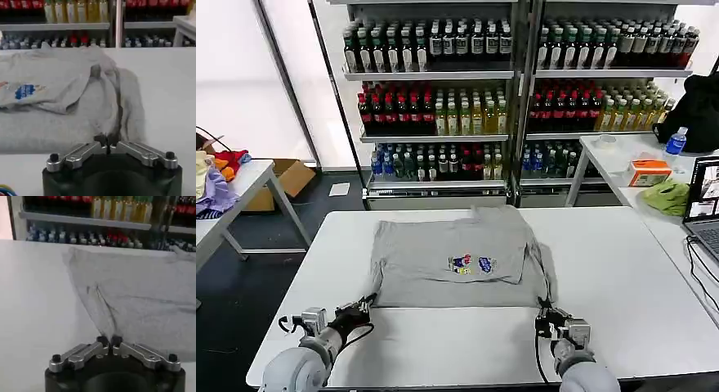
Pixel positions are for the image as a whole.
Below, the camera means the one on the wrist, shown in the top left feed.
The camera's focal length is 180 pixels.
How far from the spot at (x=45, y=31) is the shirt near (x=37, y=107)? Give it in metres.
1.275 m
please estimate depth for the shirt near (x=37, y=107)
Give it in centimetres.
29.1 cm
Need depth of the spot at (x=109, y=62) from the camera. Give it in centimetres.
42.4 cm
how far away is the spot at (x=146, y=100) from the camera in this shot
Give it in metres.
0.309 m
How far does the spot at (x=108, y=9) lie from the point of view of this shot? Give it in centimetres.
117.3 cm
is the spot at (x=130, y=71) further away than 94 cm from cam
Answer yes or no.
No
